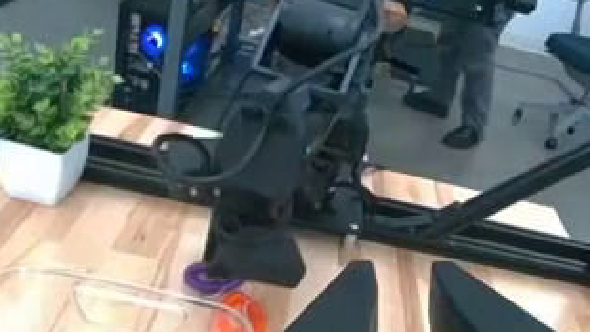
What's the distance to the point at [130, 84] from the camera position in centimetres? Return JSON.
Answer: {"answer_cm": 259.6}
does the point at [369, 184] sit further than 40cm away from the lens
Return JSON.
Answer: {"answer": true}
Which sits closer to the camera, the point at [585, 83] or the point at [201, 323], in this frame? Return JSON.
Answer: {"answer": "point at [201, 323]"}
Tell me the distance from the camera to the point at [125, 285]. (in centimetres) Return JSON.
Answer: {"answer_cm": 55.8}
